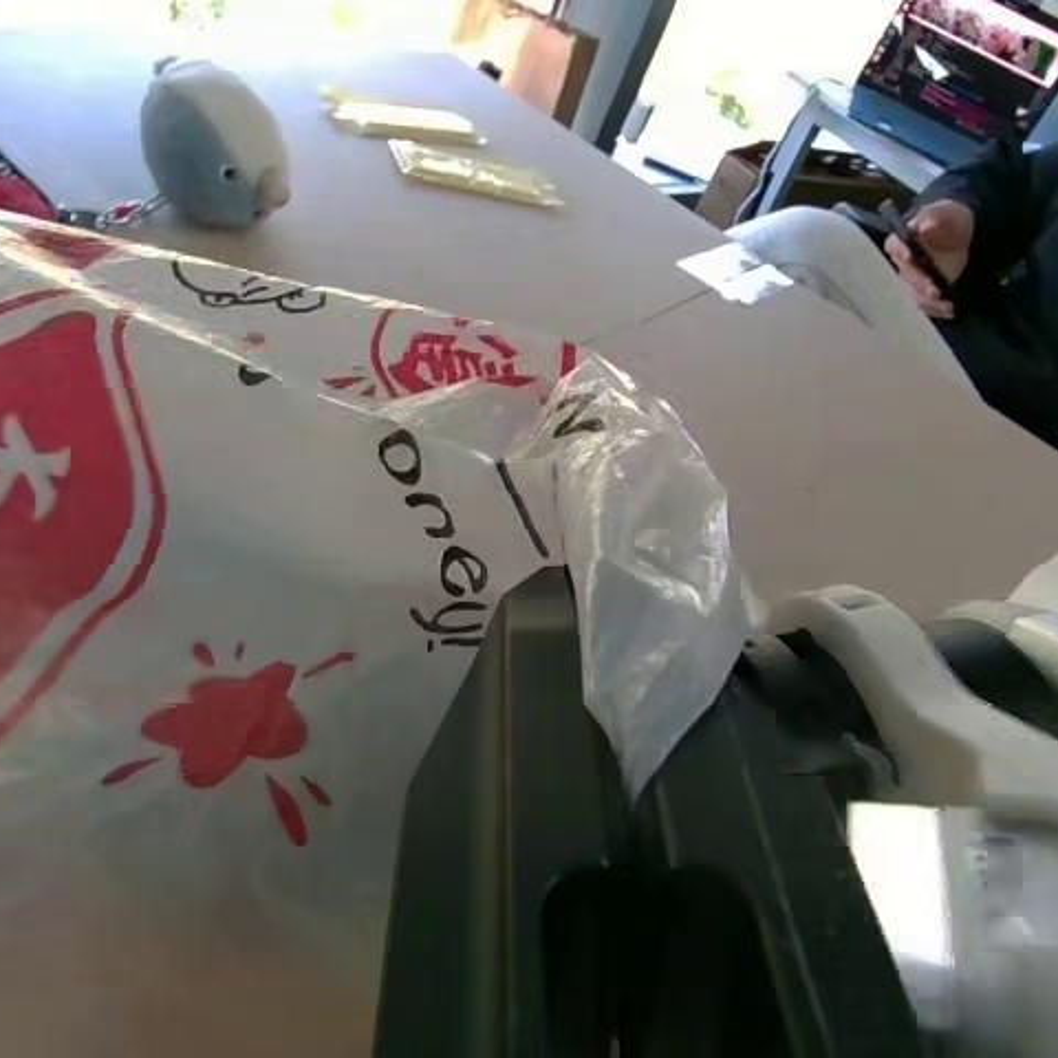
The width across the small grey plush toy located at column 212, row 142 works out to 7.1cm.
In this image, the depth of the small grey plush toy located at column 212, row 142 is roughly 43.0cm.
